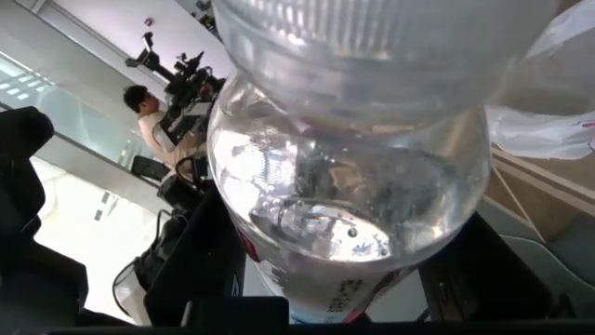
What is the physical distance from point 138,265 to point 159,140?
4.057 feet

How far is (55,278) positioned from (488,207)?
4.044ft

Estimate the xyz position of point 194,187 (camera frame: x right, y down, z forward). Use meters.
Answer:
(-0.225, 0.048, 0.664)

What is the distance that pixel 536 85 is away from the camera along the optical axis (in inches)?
23.40

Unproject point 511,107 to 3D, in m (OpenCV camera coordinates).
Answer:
(0.427, -0.116, 0.604)

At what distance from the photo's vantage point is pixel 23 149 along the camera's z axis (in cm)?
23.1

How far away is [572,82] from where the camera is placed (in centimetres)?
55.3

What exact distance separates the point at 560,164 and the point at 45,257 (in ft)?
2.247

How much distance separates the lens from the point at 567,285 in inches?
35.71

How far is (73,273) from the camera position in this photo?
279 millimetres

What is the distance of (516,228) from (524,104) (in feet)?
1.881

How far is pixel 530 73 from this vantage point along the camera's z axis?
1.974 feet

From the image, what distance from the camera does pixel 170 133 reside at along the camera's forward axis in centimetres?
177.6

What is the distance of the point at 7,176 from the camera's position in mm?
222

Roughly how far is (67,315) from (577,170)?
0.684m

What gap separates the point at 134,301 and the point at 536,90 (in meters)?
0.933

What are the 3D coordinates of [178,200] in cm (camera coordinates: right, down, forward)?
(-25.2, 7.4, 63.9)

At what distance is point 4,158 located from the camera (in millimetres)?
217
